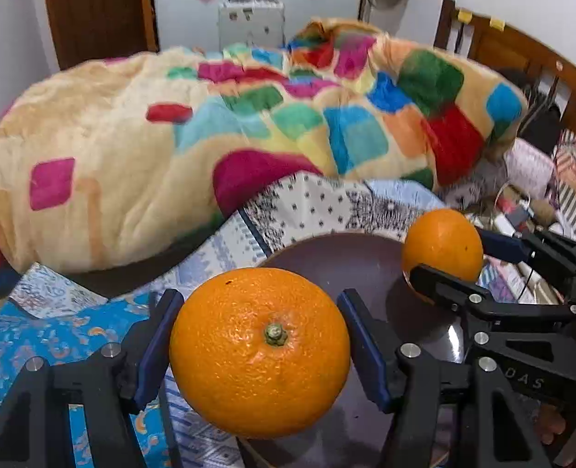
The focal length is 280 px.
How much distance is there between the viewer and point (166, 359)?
3.31 inches

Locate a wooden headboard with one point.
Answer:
[537, 58]

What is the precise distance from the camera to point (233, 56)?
2.485 ft

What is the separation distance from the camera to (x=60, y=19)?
1187 millimetres

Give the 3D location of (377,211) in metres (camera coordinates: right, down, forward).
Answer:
(0.098, -0.024, 0.297)

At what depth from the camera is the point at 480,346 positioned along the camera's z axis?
0.088 meters

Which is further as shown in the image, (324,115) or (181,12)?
(181,12)

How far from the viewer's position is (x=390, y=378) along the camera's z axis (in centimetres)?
6.9

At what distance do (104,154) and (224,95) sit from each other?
0.917 feet

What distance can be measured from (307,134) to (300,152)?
0.144ft

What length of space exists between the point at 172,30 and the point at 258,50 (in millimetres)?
1085

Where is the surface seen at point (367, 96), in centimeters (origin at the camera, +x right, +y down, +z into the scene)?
(19.1, -31.4, 58.3)

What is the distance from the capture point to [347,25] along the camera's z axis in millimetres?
743

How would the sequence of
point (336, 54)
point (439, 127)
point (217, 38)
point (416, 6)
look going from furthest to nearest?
point (217, 38)
point (416, 6)
point (336, 54)
point (439, 127)

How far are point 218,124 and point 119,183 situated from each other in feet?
0.533

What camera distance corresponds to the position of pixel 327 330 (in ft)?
0.294

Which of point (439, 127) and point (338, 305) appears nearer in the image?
point (338, 305)

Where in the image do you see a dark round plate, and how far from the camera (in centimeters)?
(335,256), 22.7 centimeters

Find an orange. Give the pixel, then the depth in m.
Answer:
[260, 353], 0.078 m

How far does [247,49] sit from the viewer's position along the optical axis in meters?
0.776
